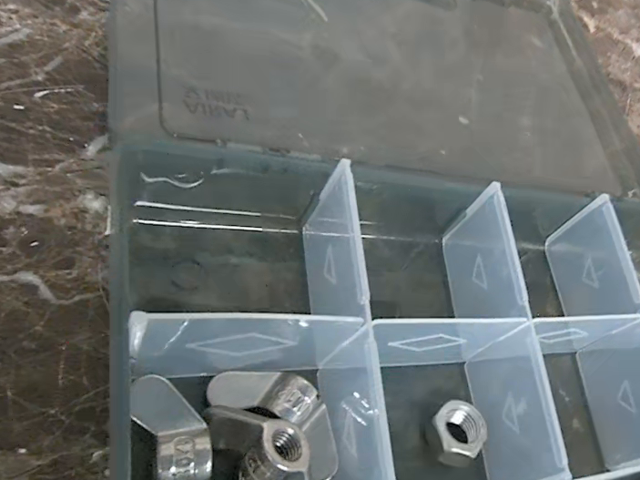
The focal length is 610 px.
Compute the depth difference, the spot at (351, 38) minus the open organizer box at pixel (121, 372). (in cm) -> 16.2
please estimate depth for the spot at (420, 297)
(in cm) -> 29.6
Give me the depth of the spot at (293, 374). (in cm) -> 25.8
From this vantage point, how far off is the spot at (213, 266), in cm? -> 27.3
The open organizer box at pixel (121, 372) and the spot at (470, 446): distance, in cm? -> 14.0
